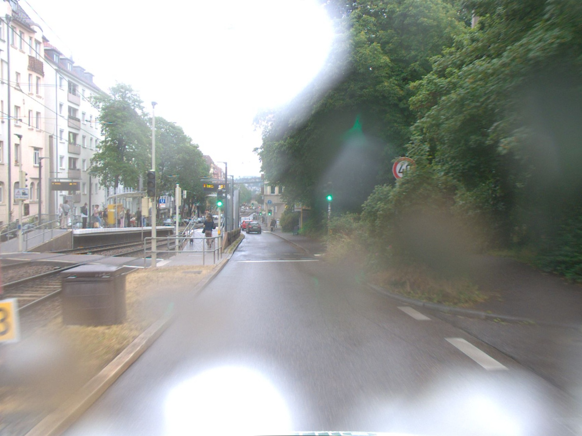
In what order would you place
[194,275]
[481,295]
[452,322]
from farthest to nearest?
[194,275] → [481,295] → [452,322]

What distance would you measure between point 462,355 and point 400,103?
25306 mm

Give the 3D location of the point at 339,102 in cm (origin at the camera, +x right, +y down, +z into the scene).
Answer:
(226, -517, 2750)

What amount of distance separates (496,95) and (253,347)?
579 cm

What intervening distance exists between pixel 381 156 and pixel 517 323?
21060mm

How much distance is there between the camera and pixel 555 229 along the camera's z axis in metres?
12.4

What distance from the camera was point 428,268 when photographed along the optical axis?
11252 millimetres

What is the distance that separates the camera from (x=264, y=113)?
1333 inches

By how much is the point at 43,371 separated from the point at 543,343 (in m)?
5.75

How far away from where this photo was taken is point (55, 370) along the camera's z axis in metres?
6.12

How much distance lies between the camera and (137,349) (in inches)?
265

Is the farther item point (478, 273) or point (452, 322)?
point (478, 273)

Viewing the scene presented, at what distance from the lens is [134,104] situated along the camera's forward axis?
70.9 metres

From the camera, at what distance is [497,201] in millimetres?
17706

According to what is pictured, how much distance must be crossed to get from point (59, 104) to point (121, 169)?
381 inches

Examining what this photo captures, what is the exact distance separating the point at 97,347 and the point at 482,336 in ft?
16.3

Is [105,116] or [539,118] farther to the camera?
[105,116]

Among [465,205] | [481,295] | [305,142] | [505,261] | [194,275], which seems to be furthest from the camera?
[305,142]

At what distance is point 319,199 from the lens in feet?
150

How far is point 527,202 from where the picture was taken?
15.6 meters

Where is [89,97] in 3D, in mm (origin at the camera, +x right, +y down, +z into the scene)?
(-25606, -14605, 74942)

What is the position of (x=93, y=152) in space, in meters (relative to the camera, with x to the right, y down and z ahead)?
(-25.72, -8.21, 76.95)

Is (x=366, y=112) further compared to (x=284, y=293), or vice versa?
(x=366, y=112)
